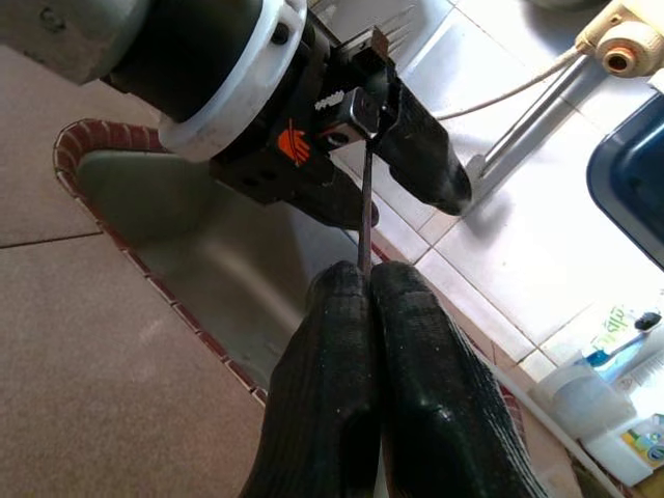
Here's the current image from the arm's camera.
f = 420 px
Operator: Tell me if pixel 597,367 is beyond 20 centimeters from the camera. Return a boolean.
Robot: True
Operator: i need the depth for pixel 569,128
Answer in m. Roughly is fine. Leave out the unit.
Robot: 0.50
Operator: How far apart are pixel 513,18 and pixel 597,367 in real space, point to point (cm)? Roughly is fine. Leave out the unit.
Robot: 42
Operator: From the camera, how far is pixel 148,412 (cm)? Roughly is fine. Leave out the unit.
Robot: 16
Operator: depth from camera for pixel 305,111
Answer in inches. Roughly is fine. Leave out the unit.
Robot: 5
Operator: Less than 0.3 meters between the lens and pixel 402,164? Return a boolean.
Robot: True
